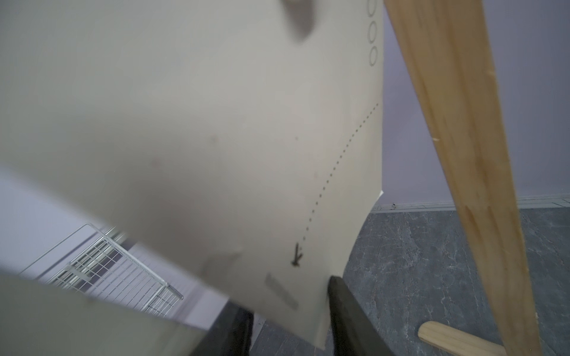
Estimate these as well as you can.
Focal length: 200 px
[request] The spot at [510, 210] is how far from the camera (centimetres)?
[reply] 10.9 centimetres.
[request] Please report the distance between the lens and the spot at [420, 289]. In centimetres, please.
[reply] 36.5 centimetres from the camera.
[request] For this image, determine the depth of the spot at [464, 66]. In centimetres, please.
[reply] Close to 8.0 centimetres.
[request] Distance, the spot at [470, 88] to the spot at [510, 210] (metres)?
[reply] Looks like 0.073 metres.
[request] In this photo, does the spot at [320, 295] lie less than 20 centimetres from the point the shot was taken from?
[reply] Yes.
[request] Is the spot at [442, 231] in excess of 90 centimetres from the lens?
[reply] No.
